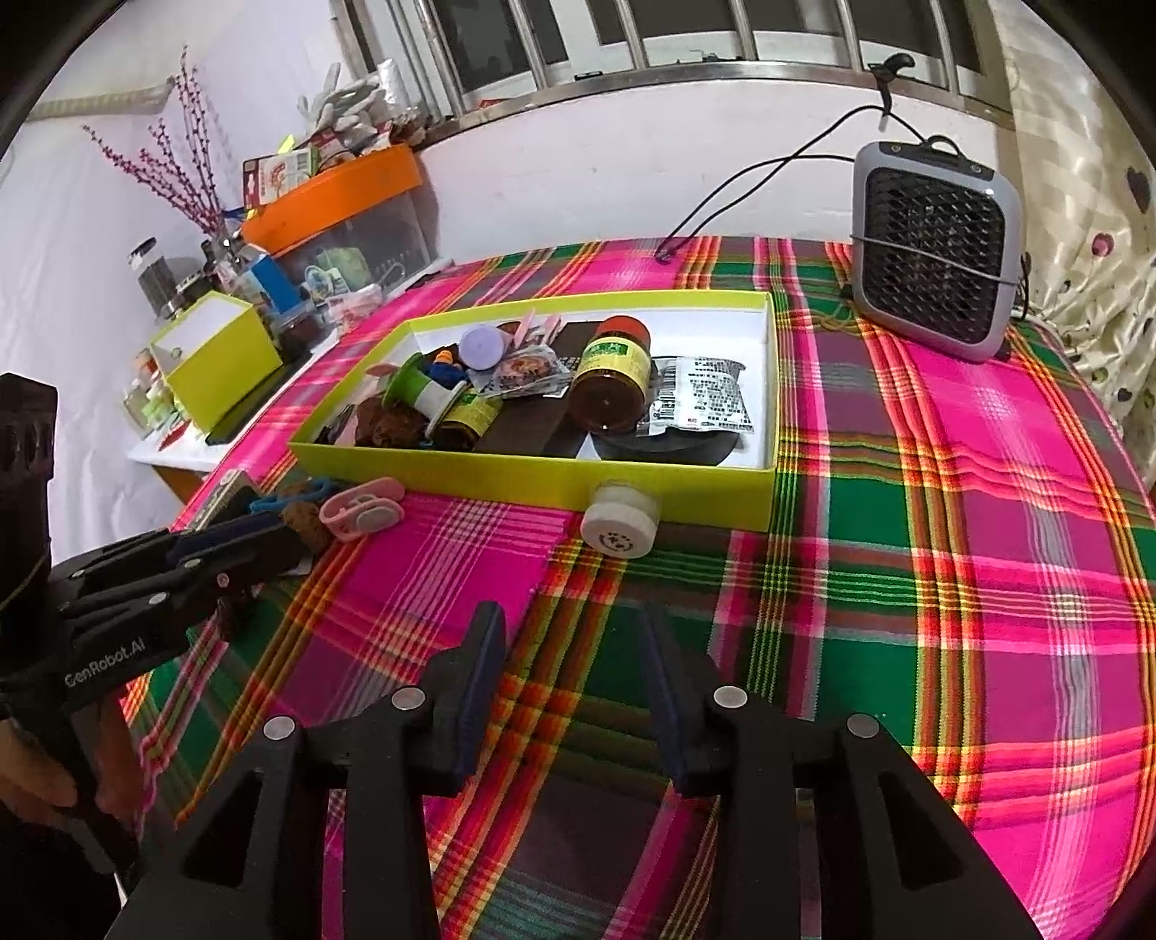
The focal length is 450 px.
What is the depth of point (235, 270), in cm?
60.5
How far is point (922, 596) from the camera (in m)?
0.123
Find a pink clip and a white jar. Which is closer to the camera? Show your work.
Pink clip: at (362, 510), depth ≈ 20.6 cm
White jar: at (620, 521), depth ≈ 15.3 cm
Comparison: 15.3 < 20.6
Closer: white jar
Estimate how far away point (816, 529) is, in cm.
15.6
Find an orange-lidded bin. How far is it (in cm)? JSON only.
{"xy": [340, 189], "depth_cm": 40.8}
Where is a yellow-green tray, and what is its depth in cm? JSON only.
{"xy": [535, 481], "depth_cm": 18.3}
